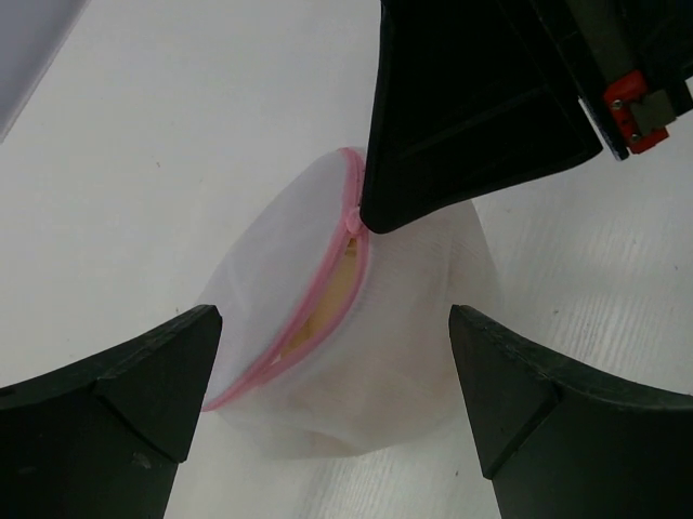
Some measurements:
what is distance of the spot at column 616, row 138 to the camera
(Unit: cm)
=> approx. 9.9 cm
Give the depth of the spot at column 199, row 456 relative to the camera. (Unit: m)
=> approx. 0.308 m
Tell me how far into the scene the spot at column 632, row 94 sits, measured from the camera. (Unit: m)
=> approx. 0.089 m
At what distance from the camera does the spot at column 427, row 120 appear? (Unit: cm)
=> approx. 12.0 cm
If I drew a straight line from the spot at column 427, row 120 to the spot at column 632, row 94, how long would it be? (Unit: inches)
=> approx. 1.9 in
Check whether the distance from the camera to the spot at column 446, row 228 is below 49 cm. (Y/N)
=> Y
